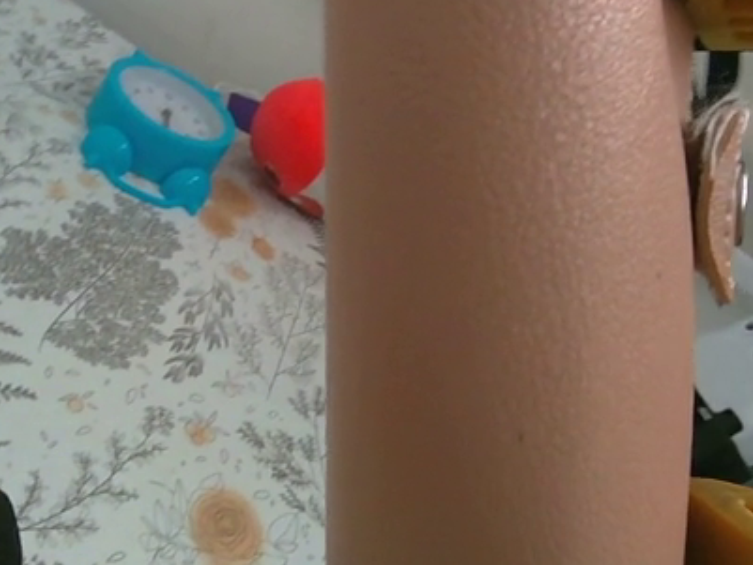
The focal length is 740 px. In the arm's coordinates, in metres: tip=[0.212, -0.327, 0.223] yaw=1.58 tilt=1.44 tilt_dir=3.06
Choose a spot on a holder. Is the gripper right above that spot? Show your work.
Holder: at (494, 248)
Going straight down, the gripper lands at: (332, 521)
Gap right in the picture ≈ -0.017 m, after correcting for the viewing angle (in raw pixels, the point is right of the landing spot)
Gap up in the picture ≈ -0.014 m, after correcting for the viewing angle (in raw pixels, the point is above the landing spot)
Picture right, in the arm's axes = (cos(yaw), sin(yaw)) = (cos(1.58), sin(1.58)) = (-0.009, 1.000)
Picture up, in the arm's axes = (-sin(yaw), cos(yaw)) = (-1.000, -0.009)
Move = gap right × picture right + gap up × picture up = -0.017 × (-0.009, 1.000) + (-0.014) × (-1.000, -0.009) = (0.014, -0.017) m
Target = tip + move = (0.212, -0.327) + (0.014, -0.017) = (0.226, -0.344) m
Length of the move = √(0.014² + (-0.017)²) = 0.022 m
Lined up (within 0.02 m)? 0.022 ≥ 0.02, so no
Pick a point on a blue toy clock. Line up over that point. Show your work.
Blue toy clock: at (160, 128)
Going straight down, the gripper lands at: (332, 521)
Gap right in the picture ≈ -0.023 m
Gap up in the picture ≈ 0.408 m
Picture right, in the arm's axes = (cos(yaw), sin(yaw)) = (cos(1.58), sin(1.58)) = (-0.009, 1.000)
Picture up, in the arm's axes = (-sin(yaw), cos(yaw)) = (-1.000, -0.009)
Move = gap right × picture right + gap up × picture up = -0.023 × (-0.009, 1.000) + 0.408 × (-1.000, -0.009) = (-0.408, -0.027) m
Target = tip + move = (0.212, -0.327) + (-0.408, -0.027) = (-0.196, -0.354) m
Length of the move = √((-0.408)² + (-0.027)²) = 0.409 m
Lined up before moving (within 0.02 m)? 0.409 ≥ 0.02, so no
